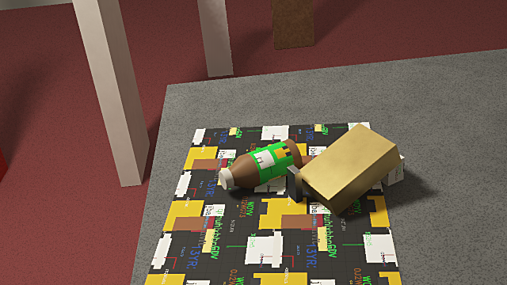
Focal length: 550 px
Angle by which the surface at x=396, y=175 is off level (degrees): 90
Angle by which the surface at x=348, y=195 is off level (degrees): 90
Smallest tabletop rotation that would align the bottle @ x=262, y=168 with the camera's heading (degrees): 66
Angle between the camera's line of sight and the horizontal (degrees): 31
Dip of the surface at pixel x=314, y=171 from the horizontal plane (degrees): 20
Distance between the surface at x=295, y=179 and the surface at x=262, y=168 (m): 0.064
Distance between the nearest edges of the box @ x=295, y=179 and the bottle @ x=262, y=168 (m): 0.033
